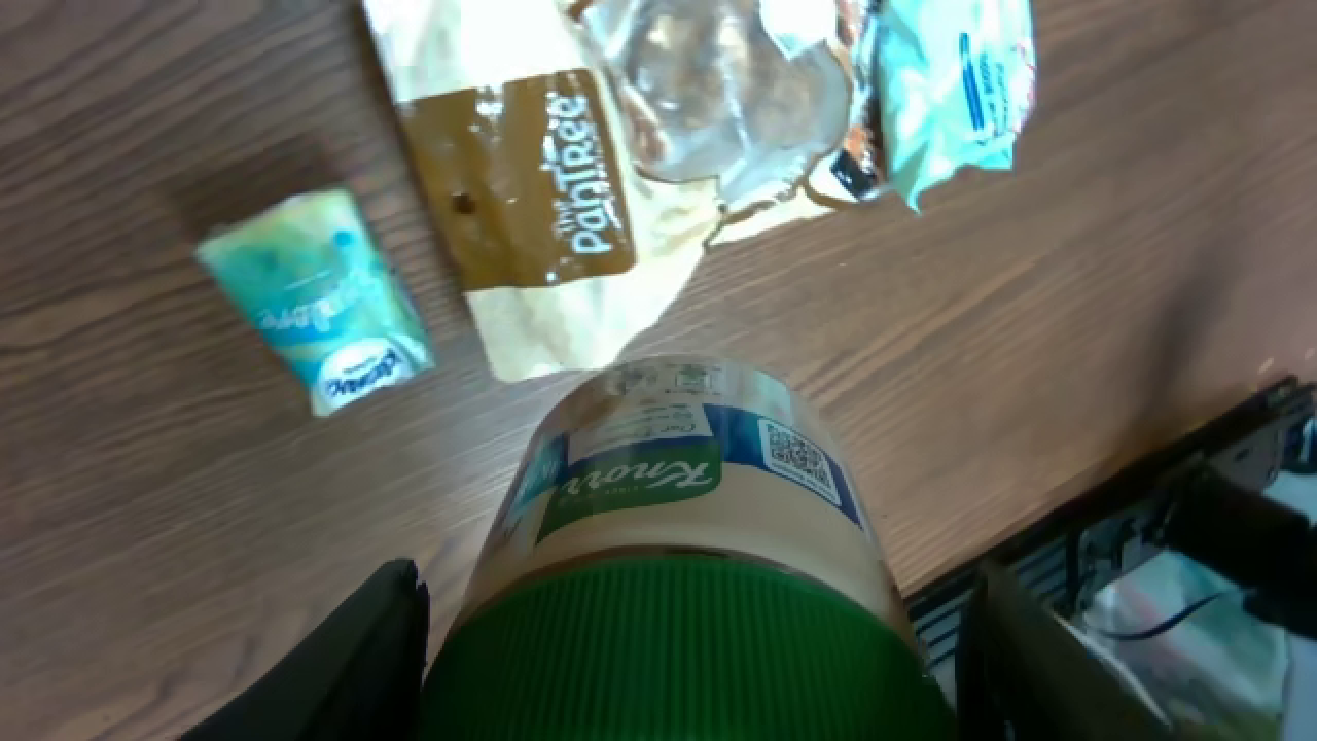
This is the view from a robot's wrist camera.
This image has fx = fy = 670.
At its longest, the shiny food packet located at x=295, y=264 measures roughly 0.072m.
The real width of the shiny food packet located at x=295, y=264 is roughly 0.049m.
From where the picture was taken, the shiny food packet located at x=295, y=264 is about 0.229m away.
Relative to the camera, the ribbed green lid sits at a depth of 0.064m.
